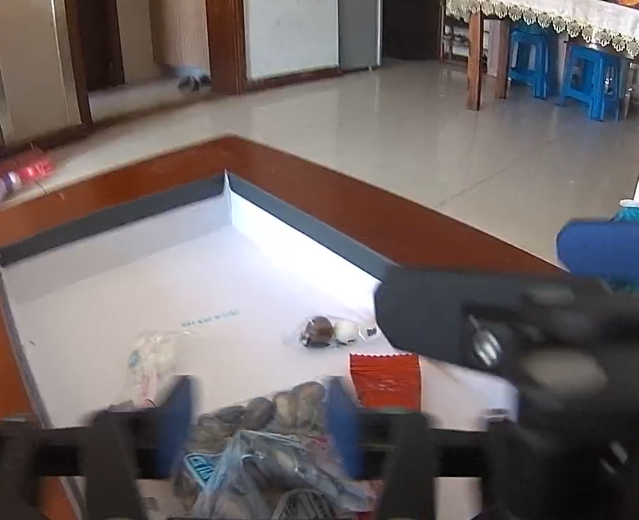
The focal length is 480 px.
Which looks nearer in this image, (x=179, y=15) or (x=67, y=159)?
(x=67, y=159)

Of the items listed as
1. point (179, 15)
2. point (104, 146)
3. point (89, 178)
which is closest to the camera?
point (89, 178)

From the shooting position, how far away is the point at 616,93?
9.699 ft

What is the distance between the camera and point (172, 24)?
3110 mm

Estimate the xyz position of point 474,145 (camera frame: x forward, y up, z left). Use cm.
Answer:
(211.3, 53.1, -73.1)

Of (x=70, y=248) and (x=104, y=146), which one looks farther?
(x=104, y=146)

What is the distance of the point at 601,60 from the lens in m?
2.73

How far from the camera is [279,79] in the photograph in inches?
115.23

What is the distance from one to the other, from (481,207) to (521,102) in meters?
1.99

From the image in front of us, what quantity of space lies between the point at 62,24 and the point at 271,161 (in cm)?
207.9

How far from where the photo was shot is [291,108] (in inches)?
98.28

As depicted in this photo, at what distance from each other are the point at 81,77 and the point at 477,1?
208.3 centimetres

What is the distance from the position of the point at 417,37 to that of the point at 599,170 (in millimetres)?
2691

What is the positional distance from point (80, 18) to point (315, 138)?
232.8 cm

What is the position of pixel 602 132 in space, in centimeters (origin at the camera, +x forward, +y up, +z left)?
(261.0, 80.9, -183.2)

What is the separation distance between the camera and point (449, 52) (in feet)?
13.10

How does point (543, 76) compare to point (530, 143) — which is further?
point (543, 76)

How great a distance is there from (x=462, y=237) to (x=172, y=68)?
366.9 centimetres

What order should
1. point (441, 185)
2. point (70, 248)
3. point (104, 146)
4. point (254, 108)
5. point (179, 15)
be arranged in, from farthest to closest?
point (179, 15) → point (254, 108) → point (104, 146) → point (441, 185) → point (70, 248)

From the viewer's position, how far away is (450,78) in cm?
352.4

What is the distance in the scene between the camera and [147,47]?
338.1 cm

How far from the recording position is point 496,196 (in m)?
1.63

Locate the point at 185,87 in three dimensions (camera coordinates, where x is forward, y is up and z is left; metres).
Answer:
(2.985, 1.163, 0.873)
